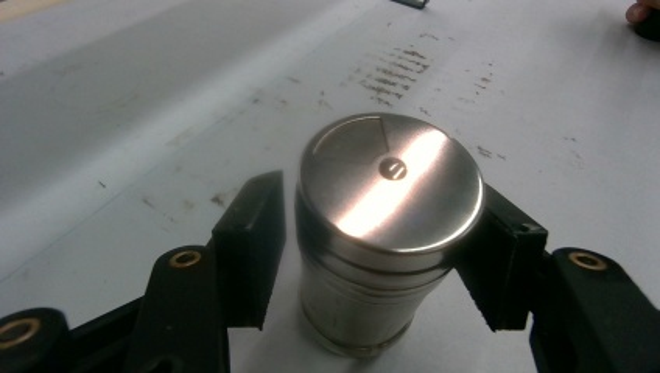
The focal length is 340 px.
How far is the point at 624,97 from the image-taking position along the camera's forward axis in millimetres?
233

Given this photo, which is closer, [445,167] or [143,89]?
[445,167]

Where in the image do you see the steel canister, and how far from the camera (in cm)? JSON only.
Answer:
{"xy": [385, 233], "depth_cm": 6.5}

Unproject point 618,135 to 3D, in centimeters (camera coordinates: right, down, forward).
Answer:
(17.9, -3.1, 20.6)

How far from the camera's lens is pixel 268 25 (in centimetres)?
26.4

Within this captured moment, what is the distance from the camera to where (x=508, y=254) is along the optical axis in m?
0.071

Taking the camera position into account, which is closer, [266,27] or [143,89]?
[143,89]

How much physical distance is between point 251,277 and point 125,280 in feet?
0.290

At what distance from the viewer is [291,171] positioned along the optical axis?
17.3cm

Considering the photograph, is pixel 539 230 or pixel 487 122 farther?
pixel 487 122

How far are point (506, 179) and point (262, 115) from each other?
0.458ft

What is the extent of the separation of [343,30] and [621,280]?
25.2 centimetres

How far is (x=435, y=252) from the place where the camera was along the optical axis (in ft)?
0.213

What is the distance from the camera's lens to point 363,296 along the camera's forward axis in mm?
74

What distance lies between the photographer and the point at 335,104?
207 mm

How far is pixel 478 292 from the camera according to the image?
0.270 feet

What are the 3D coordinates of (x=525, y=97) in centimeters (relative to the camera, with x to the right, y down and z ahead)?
(13.2, -6.0, 22.5)
